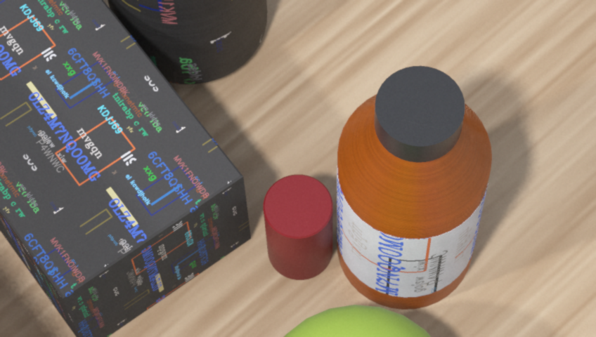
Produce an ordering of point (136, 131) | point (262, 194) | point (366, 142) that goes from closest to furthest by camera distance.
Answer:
point (366, 142) → point (136, 131) → point (262, 194)

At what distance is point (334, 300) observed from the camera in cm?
65.6

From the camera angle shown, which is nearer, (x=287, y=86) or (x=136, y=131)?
(x=136, y=131)

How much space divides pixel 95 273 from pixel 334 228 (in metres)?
0.116

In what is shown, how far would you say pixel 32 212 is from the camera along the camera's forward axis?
0.604 metres

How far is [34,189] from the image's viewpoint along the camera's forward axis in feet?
1.995

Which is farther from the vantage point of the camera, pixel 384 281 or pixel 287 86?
pixel 287 86

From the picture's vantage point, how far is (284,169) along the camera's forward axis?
2.230 ft

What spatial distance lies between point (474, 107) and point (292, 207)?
110 mm

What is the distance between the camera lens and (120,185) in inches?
23.93

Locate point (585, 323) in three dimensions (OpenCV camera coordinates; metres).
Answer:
(0.114, 0.061, 0.650)

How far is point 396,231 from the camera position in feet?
1.901

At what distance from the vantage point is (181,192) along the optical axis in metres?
0.606

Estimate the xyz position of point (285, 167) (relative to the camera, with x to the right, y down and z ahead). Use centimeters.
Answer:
(-0.5, 0.0, 68.0)

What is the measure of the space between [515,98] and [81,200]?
7.71 inches

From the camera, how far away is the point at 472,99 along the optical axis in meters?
0.691
